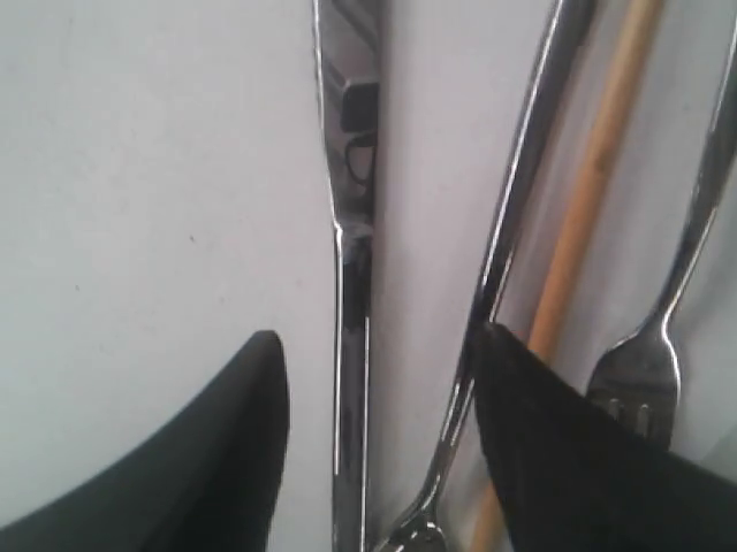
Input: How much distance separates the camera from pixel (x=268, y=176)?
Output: 162mm.
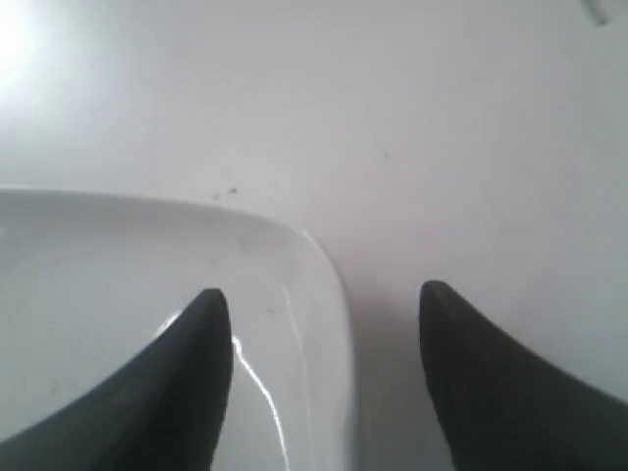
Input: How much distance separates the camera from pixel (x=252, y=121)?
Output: 208mm.
